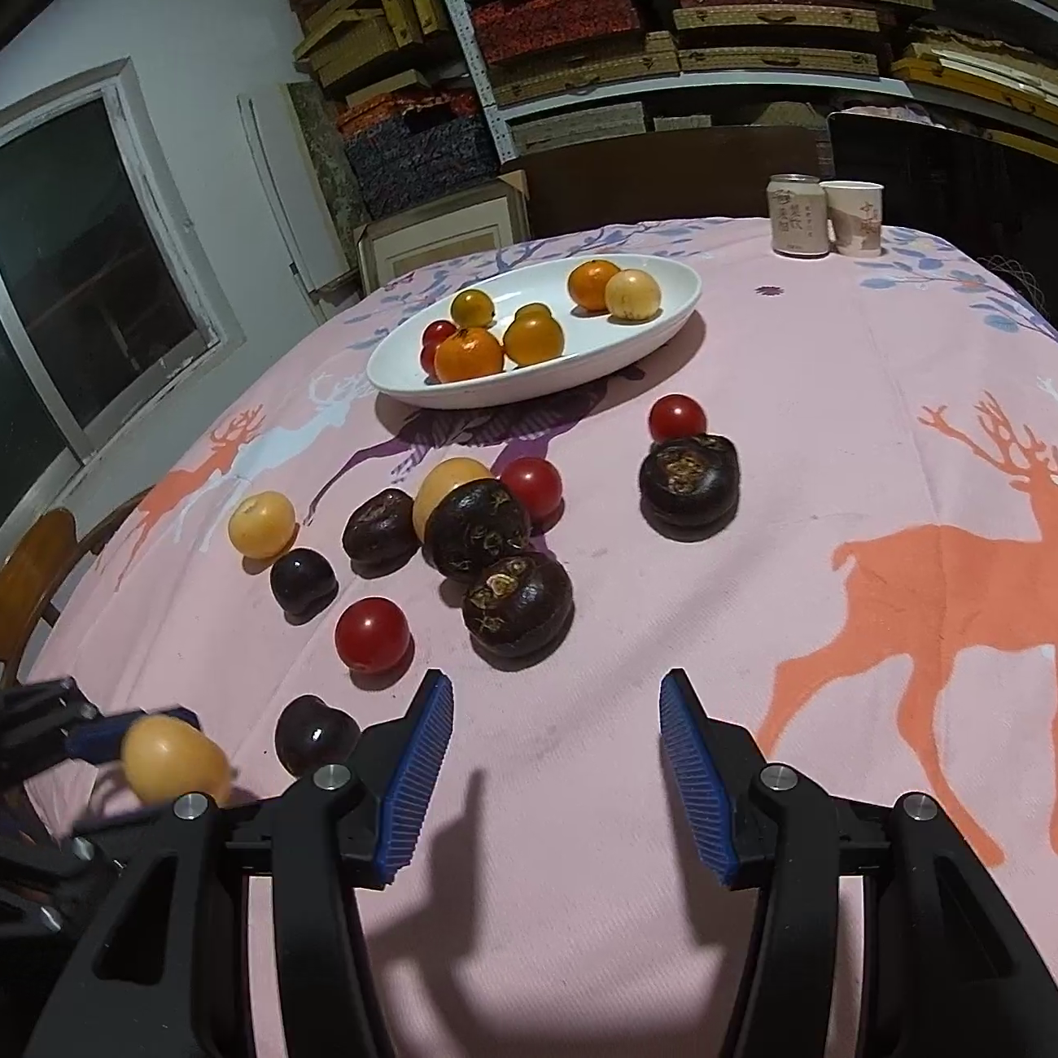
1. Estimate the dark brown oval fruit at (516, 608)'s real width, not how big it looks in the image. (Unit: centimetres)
3.9
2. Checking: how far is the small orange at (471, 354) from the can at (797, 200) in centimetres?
38.8
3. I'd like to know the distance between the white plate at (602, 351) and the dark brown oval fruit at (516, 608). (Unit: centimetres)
15.7
